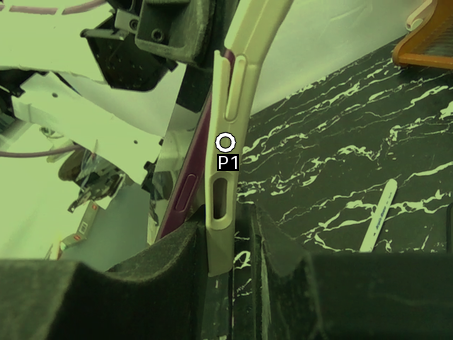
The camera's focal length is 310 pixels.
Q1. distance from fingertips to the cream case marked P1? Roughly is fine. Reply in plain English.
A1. Measured from the fingertips, the cream case marked P1 is 61 mm away.

